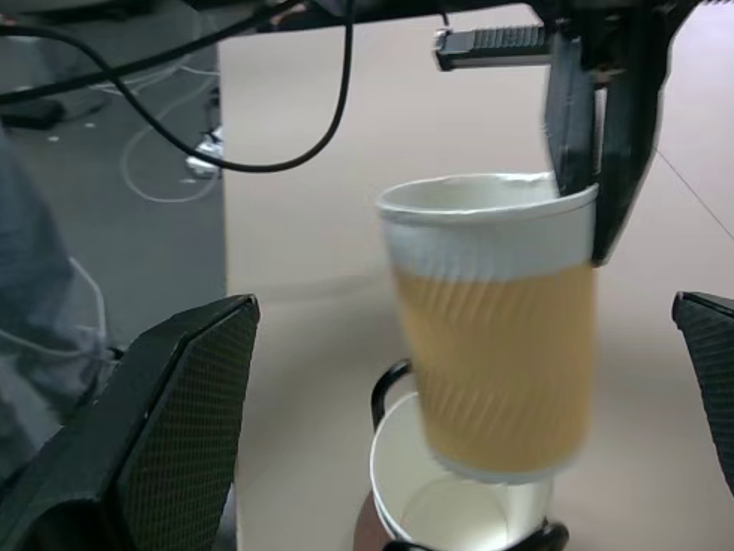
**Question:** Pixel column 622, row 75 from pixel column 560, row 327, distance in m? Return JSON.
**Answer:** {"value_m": 0.077}

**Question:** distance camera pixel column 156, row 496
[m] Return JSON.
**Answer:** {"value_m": 0.066}

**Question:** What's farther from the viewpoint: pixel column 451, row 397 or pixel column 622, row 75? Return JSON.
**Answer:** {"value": "pixel column 451, row 397"}

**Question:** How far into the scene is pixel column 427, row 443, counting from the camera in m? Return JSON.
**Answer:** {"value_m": 0.213}

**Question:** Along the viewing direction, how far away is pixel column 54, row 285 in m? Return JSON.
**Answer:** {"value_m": 0.920}

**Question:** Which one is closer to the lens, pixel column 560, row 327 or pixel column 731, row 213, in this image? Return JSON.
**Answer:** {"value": "pixel column 560, row 327"}

